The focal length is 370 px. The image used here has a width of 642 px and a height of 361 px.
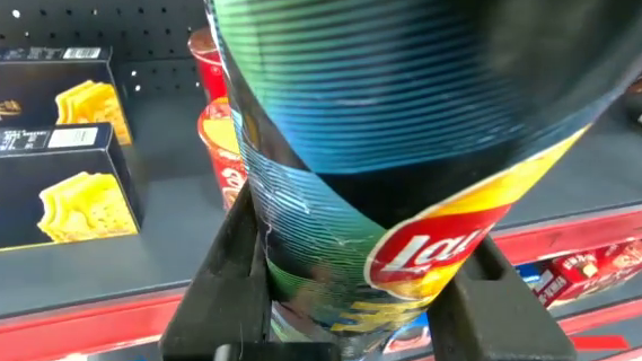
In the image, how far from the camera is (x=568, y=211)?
401 millimetres

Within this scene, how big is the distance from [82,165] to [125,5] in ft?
0.725

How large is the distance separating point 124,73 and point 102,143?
0.224 meters

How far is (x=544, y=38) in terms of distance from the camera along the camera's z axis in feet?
0.121

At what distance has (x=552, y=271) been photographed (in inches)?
29.29

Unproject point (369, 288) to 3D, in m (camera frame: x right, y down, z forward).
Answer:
(0.009, 0.021, 0.072)

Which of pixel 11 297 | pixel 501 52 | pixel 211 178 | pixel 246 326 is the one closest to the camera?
pixel 501 52

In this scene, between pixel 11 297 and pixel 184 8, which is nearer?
pixel 11 297

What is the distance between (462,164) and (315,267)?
35 mm

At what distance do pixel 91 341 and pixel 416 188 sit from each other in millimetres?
336

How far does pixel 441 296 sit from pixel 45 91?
40.9cm

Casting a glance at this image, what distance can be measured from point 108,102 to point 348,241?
39.2 cm

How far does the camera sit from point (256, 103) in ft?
0.157

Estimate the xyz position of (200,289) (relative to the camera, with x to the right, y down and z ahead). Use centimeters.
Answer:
(-2.5, 2.3, 7.7)

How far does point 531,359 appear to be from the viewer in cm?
6.6

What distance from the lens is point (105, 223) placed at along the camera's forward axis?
1.022 ft

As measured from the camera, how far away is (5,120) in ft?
1.169

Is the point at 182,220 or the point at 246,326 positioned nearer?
the point at 246,326

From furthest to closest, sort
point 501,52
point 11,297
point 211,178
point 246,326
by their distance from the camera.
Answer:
point 211,178, point 11,297, point 246,326, point 501,52

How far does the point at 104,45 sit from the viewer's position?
0.416 metres

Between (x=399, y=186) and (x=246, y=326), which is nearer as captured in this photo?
(x=399, y=186)

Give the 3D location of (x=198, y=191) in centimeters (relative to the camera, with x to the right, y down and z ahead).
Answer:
(-12.6, 1.1, 37.4)

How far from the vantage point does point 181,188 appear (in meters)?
0.373
